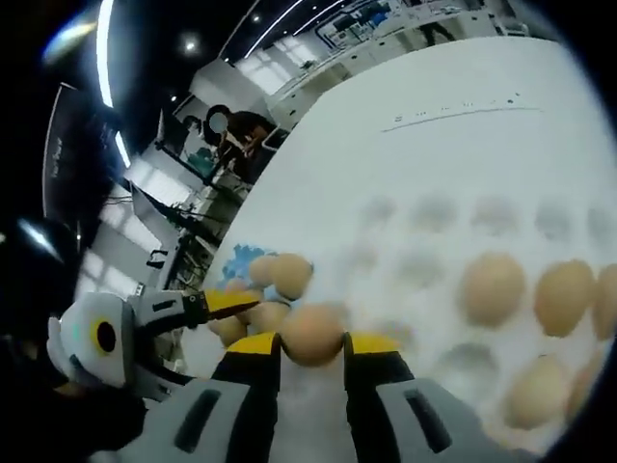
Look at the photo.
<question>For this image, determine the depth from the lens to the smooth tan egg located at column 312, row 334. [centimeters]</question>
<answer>10.6 cm</answer>
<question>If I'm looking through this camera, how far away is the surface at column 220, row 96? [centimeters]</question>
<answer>319.6 cm</answer>
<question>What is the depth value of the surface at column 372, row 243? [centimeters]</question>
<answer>16.1 cm</answer>
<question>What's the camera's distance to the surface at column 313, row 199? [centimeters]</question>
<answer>32.7 cm</answer>
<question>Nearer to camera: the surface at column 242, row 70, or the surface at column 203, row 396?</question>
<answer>the surface at column 203, row 396</answer>
